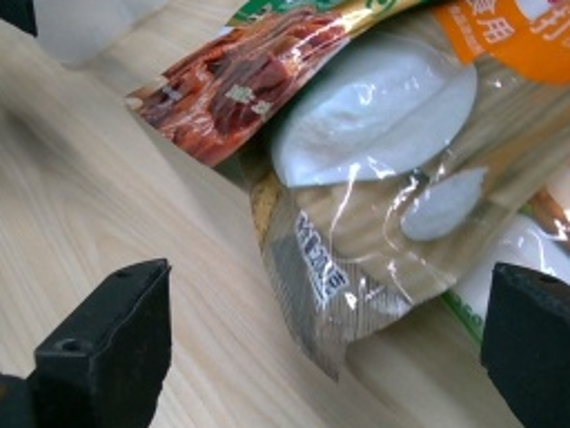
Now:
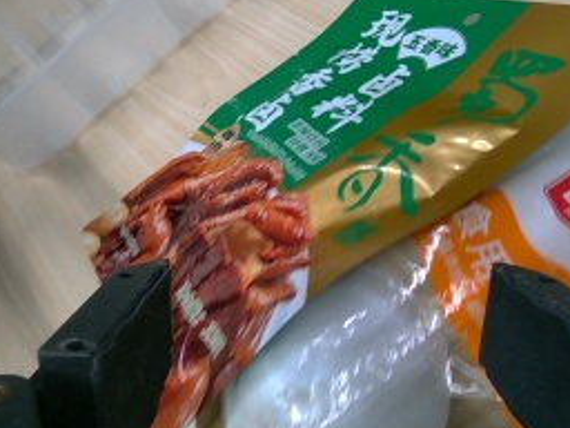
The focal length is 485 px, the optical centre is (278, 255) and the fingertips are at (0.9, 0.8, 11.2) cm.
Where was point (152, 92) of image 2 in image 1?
[186, 4]
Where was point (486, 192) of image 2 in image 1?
out of view
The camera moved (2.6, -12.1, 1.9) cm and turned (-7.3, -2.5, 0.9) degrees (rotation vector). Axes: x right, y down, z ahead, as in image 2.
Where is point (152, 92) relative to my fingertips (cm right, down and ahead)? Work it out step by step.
Same point in image 1: (186, 4)
Lens distortion: small
With the camera's turn undone = (186, 4) rotated by (7.3, 2.5, -0.9) degrees = (197, -76)
Disparity in y = -76 - 92 = -168 px
Pixels from centre = -76 - 255 = -331 px
Depth = (focal length × move down - pixels from centre × move ahead) / disparity = (485 × (-12.1) - (-331) × 1.9) / (-168) = (-5868.5 - (-628.9)) / (-168) = -5239.6 / (-168) = 31.2 cm
Right of the camera = (x - centre x) × depth / focal length = (152 - 278) × 31.2 / 485 = -8.1 cm
Down from the camera = (y - centre y) × depth / focal length = (92 - 255) × 31.2 / 485 = -10.5 cm
From the fingertips = (right, down, depth) - fingertips = (-8.1, -10.5, 31.2) - (0.9, 0.8, 11.2) = (-9.0, -11.3, 20.0) cm
Is that point where the fingertips would close? no
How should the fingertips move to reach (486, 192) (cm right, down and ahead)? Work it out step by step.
Same point in image 1: out of view, so can't triangulate
Depth ≈ 16.8 cm
Right of the camera = (x - centre x) × depth / focal length = (486 - 278) × 16.8 / 485 = 7.2 cm
Down from the camera = (y - centre y) × depth / focal length = (192 - 255) × 16.8 / 485 = -2.2 cm
From the fingertips = (right, down, depth) - fingertips = (7.2, -2.2, 16.8) - (0.9, 0.8, 11.2) = (6.3, -3.0, 5.6) cm
Is that point where the fingertips would close? no
